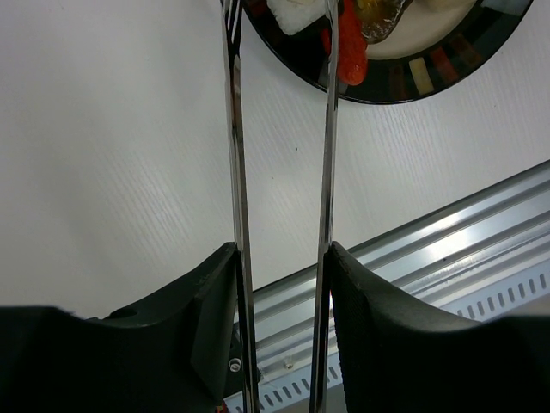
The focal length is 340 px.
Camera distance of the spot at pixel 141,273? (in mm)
The depth is 308 millimeters.

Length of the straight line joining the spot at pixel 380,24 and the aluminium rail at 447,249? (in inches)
It's about 8.2 inches.

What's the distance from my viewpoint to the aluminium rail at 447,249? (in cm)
31.9 centimeters from the camera.

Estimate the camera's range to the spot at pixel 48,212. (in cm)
Around 28.5 centimeters.

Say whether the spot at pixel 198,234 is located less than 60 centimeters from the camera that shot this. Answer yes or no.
Yes

